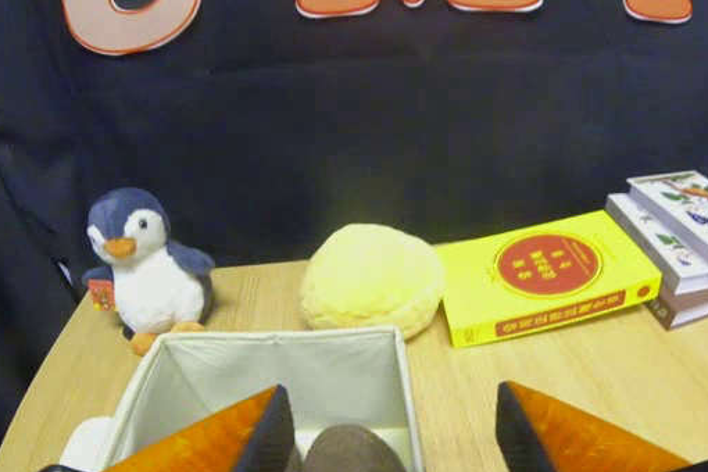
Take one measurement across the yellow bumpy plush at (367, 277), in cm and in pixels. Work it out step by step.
True span ≈ 14.7 cm
Opposite edges: (306, 272), (443, 285)
Span in the image = √((443 - 306)² + (285 - 272)²) = 138 px
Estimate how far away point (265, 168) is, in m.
0.708
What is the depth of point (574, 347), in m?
0.462
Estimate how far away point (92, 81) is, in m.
0.616
